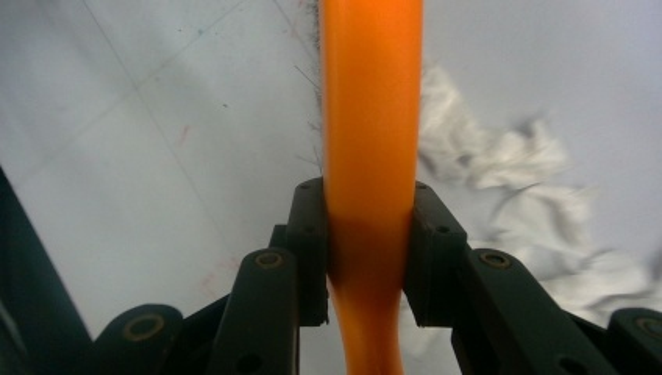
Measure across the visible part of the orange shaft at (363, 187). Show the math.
True size ≈ 2.3 cm
Edges: (323, 187), (414, 187)
Size in pixels = 414 - 323 = 91 px
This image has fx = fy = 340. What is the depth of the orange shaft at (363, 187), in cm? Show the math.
Distance = focal length · true size / size in pixels = 340 · 2.3 / 91 = 8.6 cm
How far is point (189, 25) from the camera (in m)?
0.18
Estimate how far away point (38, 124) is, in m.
0.20
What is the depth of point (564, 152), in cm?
14.8
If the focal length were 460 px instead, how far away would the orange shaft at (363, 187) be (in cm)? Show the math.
Distance = focal length · true size / size in pixels = 460 · 2.3 / 91 = 11.6 cm
